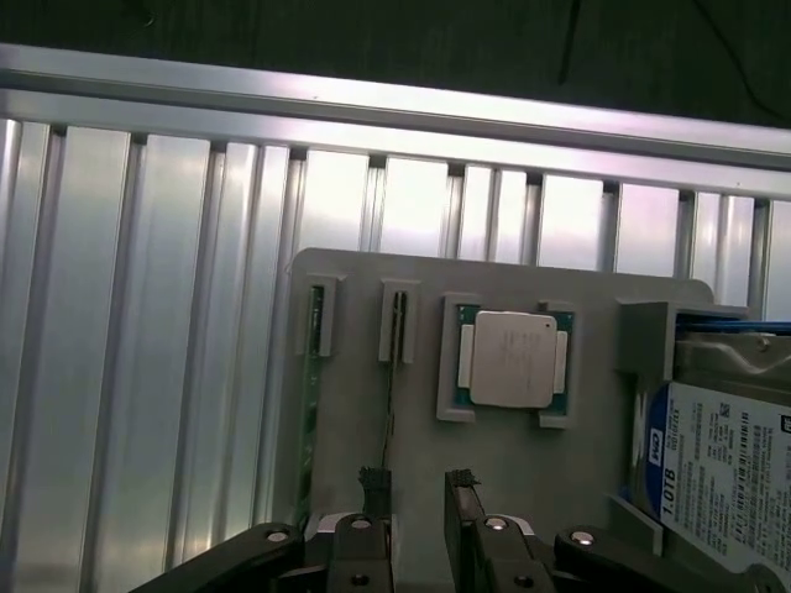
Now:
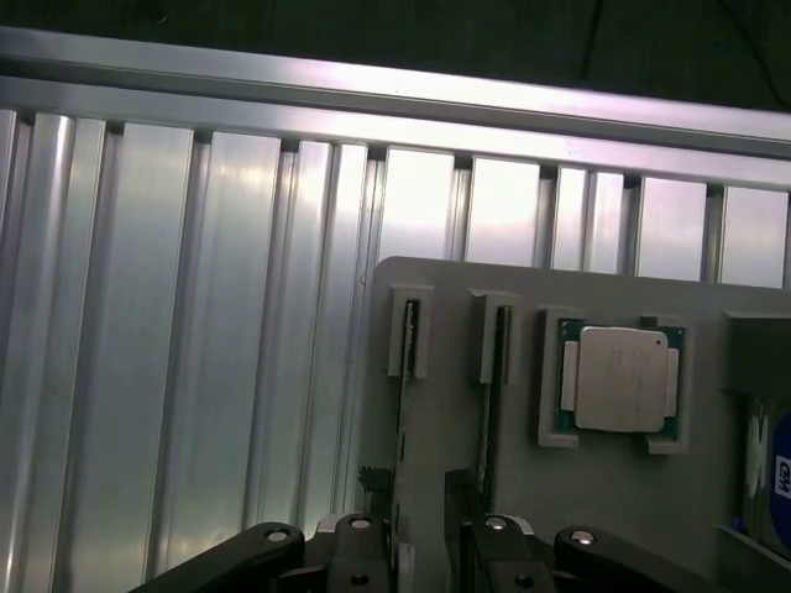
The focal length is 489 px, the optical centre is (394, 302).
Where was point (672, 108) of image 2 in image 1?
[572, 111]
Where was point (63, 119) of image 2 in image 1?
[10, 122]
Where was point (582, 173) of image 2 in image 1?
[488, 171]
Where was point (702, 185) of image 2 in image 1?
[599, 183]
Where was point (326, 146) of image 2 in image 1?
[252, 147]
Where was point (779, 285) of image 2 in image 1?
[670, 274]
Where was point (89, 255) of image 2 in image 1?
[34, 247]
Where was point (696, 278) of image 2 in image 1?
[592, 267]
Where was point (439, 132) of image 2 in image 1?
[356, 134]
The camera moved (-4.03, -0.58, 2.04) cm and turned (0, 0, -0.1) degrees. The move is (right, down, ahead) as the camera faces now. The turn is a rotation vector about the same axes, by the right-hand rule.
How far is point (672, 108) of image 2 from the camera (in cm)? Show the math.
Same point in image 1: (572, 111)
Lens distortion: small
Corrected for the turn = (572, 111) rotated by (0, 0, 0.1) degrees = (572, 111)
Parallax in x = 572 - 672 = -100 px
Pixels from centre = 572 - 394 = 178 px
Depth = (focal length * move right - pixels from centre * move ahead) / parallax = (489 * (-4.03) - 178 * 2.04) / (-100) = (-1970.67 - 363.12) / (-100) = -2333.79 / (-100) = 23.3 cm
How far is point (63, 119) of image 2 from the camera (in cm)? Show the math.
Same point in image 1: (10, 122)
Lens distortion: small
Corrected for the turn = (10, 122) rotated by (0, 0, 0.1) degrees = (10, 121)
Parallax in x = 10 - 63 = -53 px
Pixels from centre = 10 - 394 = -384 px
Depth = (focal length * move right - pixels from centre * move ahead) / parallax = (489 * (-4.03) - (-384) * 2.04) / (-53) = (-1970.67 - (-783.36)) / (-53) = -1187.31 / (-53) = 22.4 cm
